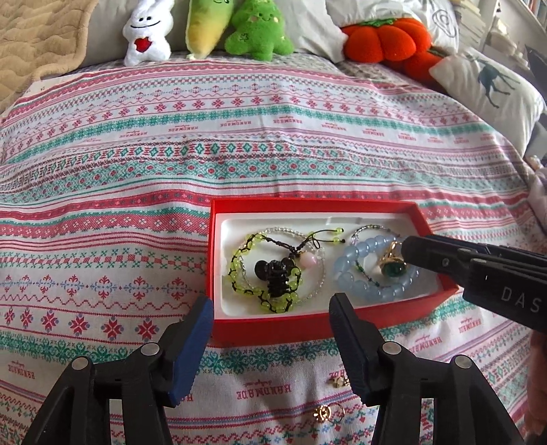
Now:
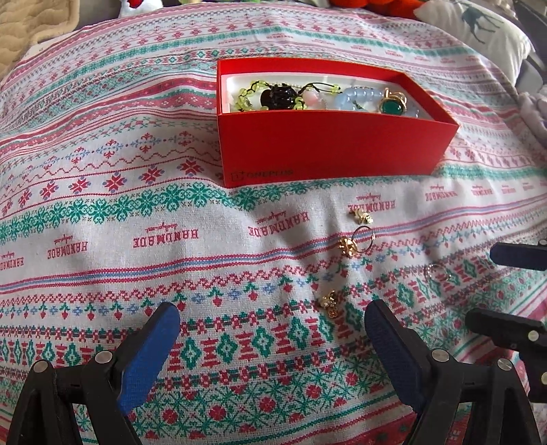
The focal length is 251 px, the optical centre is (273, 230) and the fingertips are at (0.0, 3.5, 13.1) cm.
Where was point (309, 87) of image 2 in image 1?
[309, 241]
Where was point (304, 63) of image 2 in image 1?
[307, 204]
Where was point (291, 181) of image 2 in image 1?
[280, 344]
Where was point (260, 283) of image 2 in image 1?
[244, 441]
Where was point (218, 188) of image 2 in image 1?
[210, 351]
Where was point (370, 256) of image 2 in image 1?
[340, 418]
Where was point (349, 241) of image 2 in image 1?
[324, 408]
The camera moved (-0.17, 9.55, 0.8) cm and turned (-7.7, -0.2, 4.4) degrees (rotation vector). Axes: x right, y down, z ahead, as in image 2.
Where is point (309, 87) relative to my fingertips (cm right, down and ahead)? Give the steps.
Match in image 1: (309, 241)
Lens distortion: too large to triangulate
Depth by eye ≈ 17.5 cm
Right of the camera ≈ 2.8 cm
Down from the camera ≈ -11.3 cm
Offset = (right, down, depth) - fingertips = (2.8, -11.3, 17.5) - (0.0, 3.5, 13.1) = (2.8, -14.8, 4.4) cm
Between the fingers? no
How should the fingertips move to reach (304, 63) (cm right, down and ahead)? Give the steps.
Match in image 1: (307, 204)
Lens distortion: too large to triangulate
Depth by eye ≈ 18.2 cm
Right of the camera ≈ 2.6 cm
Down from the camera ≈ -14.4 cm
Offset = (right, down, depth) - fingertips = (2.6, -14.4, 18.2) - (0.0, 3.5, 13.1) = (2.6, -17.9, 5.1) cm
Between the fingers? no
